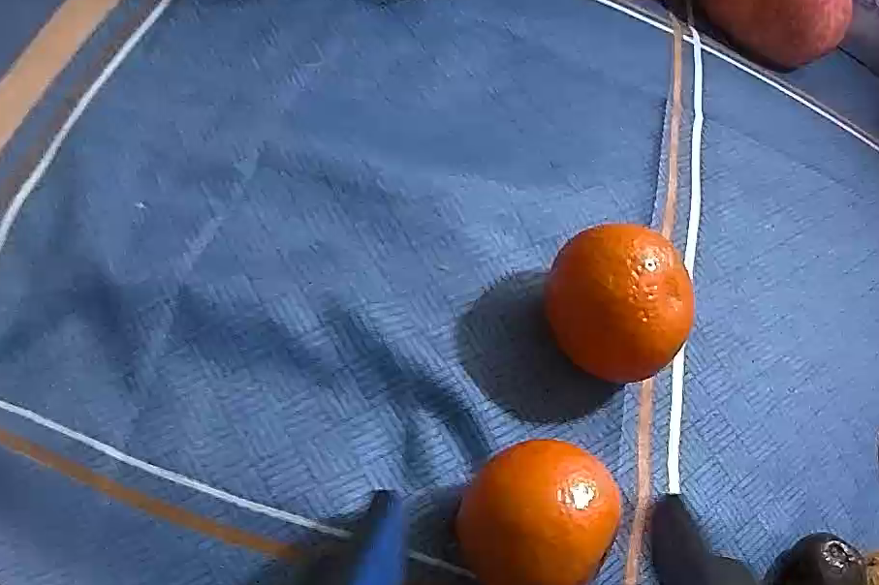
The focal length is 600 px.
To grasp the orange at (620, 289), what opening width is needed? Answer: approximately 3.6 cm
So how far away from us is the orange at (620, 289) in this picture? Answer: approximately 13.2 cm
